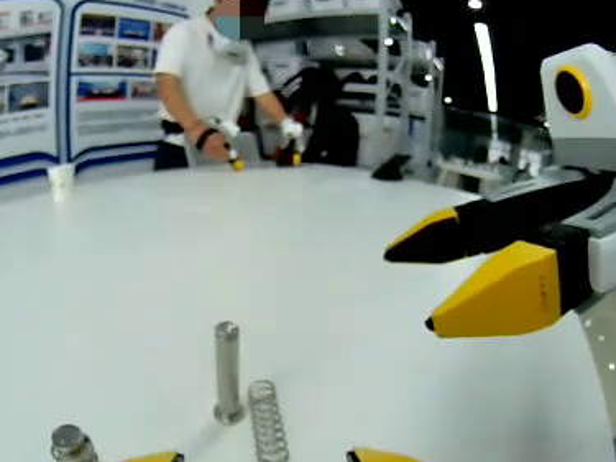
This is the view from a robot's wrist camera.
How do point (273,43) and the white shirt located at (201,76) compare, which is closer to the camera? The white shirt located at (201,76) is nearer the lens.
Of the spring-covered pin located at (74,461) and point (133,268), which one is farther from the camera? Point (133,268) is the farther one.
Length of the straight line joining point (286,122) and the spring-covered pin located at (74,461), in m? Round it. About 1.5 meters.
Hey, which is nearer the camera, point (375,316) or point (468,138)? Point (375,316), by the look of it.
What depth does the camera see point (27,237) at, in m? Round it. 0.4 meters or so.
